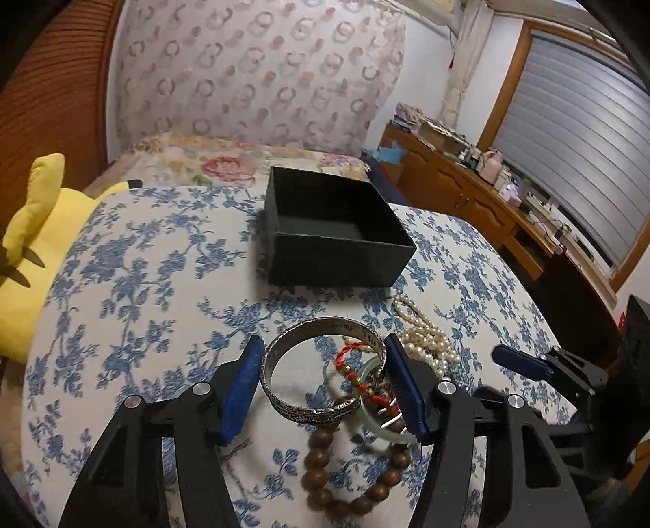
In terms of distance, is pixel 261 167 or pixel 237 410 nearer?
pixel 237 410

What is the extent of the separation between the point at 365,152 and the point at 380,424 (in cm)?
213.8

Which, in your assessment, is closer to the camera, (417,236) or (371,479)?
(371,479)

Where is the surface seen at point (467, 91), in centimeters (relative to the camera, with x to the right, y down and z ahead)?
(125.6, -162.6, 147.7)

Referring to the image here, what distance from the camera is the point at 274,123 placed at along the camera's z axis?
1.740 metres

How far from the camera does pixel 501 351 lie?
0.161 m

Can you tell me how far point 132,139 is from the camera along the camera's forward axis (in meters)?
1.346

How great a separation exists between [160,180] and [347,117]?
1697 mm

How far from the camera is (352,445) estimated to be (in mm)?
138

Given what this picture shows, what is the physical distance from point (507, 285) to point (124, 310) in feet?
1.708

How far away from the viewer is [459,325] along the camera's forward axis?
0.247 m

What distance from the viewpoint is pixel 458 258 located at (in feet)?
1.154

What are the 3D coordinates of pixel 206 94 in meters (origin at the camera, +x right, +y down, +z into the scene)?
(-0.895, -1.378, 1.359)

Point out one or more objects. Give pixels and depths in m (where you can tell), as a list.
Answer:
- cluttered wooden desk (467, 191): 1.328 m
- open black box (337, 260): 0.206 m
- silver bangle (313, 411)
- pale jade bangle (366, 378)
- yellow plush toy (37, 252)
- red cord bracelet (345, 358)

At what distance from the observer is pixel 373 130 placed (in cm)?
201.5

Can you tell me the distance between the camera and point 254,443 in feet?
0.405

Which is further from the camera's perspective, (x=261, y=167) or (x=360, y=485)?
(x=261, y=167)

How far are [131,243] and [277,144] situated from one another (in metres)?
2.023
